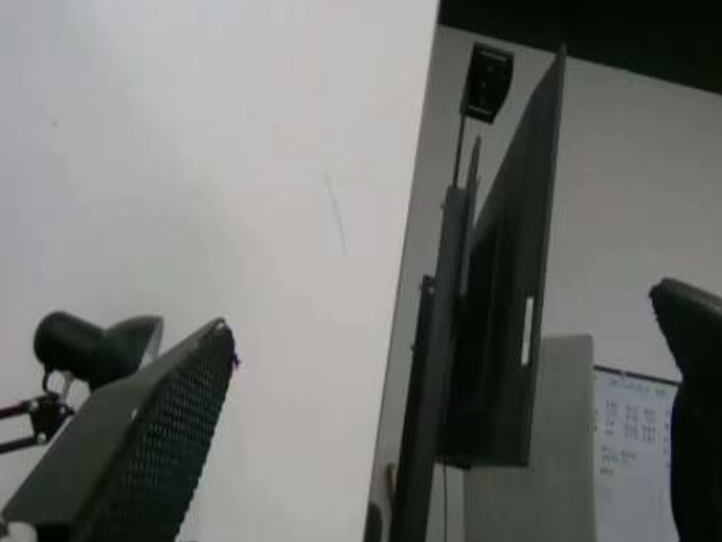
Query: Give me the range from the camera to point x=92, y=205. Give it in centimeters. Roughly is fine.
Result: 81 centimeters
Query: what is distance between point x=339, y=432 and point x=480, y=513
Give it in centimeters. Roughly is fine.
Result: 109 centimeters
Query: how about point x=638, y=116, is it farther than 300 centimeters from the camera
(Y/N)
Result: N
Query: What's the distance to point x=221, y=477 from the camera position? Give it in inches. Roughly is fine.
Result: 30 inches
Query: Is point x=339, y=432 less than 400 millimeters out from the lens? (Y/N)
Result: N
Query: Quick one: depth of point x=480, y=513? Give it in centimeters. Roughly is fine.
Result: 168 centimeters
